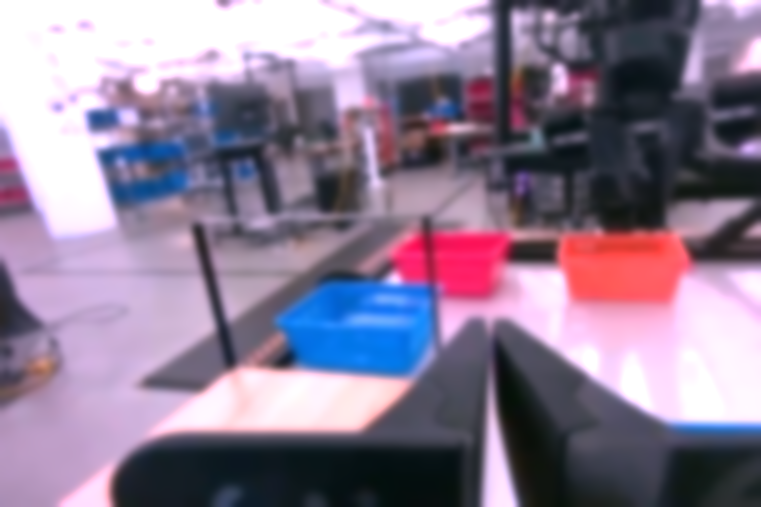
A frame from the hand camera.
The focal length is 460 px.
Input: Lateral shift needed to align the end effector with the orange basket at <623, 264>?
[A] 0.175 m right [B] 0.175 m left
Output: [A] 0.175 m right
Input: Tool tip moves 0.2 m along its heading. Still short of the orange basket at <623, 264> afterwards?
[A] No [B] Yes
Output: [B] Yes
